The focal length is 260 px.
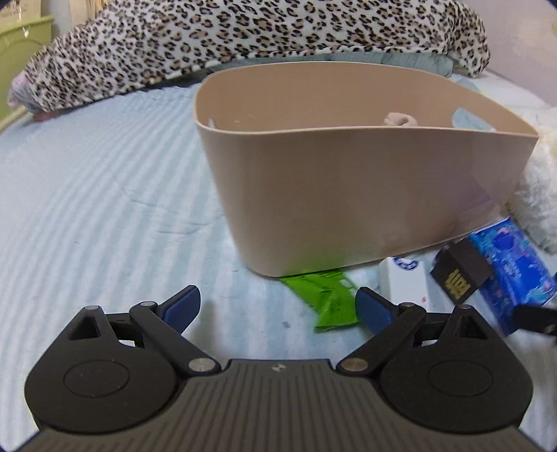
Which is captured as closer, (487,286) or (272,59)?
(487,286)

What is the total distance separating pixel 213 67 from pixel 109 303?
580 mm

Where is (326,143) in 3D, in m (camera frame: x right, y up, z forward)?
(0.020, 0.035, 0.104)

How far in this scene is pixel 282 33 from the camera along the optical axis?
476mm

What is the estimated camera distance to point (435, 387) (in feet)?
0.147

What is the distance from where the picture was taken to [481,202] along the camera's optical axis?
16.4 cm

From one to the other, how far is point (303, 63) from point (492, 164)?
22.1 centimetres

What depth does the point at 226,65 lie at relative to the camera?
1.745ft

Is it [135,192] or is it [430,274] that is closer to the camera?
[430,274]

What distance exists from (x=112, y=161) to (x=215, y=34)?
1.298 feet

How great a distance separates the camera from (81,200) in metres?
0.245

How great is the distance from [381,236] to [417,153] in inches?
2.58

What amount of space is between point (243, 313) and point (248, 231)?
0.188ft

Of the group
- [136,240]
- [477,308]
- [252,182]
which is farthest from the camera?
[136,240]

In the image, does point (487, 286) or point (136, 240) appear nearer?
point (487, 286)

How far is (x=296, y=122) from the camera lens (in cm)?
29.5

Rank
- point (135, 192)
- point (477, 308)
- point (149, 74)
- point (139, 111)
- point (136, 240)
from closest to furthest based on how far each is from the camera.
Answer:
point (477, 308) < point (136, 240) < point (135, 192) < point (139, 111) < point (149, 74)

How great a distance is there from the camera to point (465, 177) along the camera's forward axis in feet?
0.441

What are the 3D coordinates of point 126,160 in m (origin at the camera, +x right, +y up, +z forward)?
(-0.209, 0.091, 0.304)

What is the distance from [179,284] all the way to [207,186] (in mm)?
118

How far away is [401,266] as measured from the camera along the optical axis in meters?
0.167

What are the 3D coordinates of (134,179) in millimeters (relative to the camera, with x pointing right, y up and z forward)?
(-172, 56, 272)

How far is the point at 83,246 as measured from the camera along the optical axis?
0.199m
